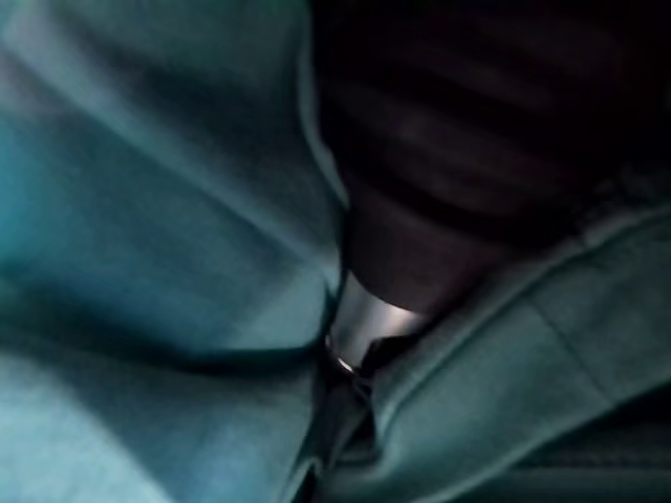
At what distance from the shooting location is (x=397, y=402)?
6.5 centimetres

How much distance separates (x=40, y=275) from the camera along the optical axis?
50mm

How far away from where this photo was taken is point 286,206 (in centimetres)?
6.3

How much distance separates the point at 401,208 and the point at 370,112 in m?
0.019

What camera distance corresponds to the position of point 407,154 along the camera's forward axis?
0.060 metres

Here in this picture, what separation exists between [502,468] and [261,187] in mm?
71

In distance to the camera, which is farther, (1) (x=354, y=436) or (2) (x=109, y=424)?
(1) (x=354, y=436)

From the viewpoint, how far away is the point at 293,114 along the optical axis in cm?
6.2

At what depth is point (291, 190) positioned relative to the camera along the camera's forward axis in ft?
0.209

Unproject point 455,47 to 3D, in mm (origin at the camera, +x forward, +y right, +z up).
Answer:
(55, 19, 37)

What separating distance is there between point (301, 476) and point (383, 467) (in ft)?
0.063

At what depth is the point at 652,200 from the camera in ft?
0.177

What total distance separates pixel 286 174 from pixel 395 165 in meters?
0.022

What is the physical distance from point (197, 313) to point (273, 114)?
0.134ft

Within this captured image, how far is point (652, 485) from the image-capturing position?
0.224 ft

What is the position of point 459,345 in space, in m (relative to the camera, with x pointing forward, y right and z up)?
(0.061, 0.022, -0.016)

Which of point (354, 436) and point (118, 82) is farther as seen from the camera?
point (354, 436)

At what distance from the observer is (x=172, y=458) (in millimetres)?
60

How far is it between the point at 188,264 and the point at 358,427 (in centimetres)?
5.2

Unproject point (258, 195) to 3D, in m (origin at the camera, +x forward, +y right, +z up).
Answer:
(0.062, -0.016, 0.013)
